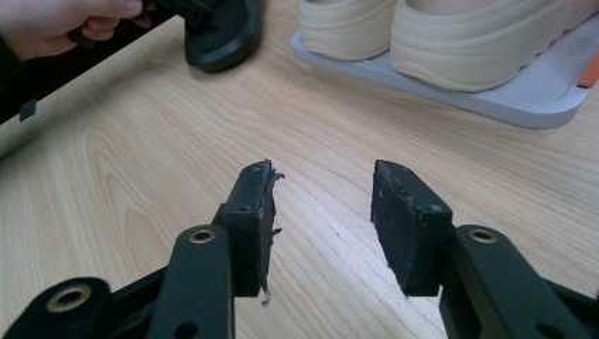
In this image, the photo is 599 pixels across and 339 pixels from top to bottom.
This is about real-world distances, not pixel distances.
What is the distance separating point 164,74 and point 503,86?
0.346 m

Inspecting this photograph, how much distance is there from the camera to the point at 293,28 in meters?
0.349

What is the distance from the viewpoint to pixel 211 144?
26.3 cm

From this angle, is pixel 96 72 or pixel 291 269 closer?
pixel 291 269

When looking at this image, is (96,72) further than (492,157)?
Yes

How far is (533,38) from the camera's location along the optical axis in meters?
0.184

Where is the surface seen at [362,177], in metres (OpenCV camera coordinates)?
(0.041, 0.005, 0.200)

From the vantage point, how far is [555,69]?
196mm

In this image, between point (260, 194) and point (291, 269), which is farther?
point (291, 269)

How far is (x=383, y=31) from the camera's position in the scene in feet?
0.794

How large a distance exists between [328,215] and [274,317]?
0.213ft

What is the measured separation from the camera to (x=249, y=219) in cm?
7.3

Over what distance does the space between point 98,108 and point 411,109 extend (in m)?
0.351

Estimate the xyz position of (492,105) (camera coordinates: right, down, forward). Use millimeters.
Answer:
(123, -41, 194)

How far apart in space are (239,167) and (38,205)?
0.199 m

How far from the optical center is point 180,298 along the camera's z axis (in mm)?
53

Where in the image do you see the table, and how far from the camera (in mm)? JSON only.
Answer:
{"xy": [140, 175], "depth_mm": 263}

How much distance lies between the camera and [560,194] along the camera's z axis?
0.159 metres
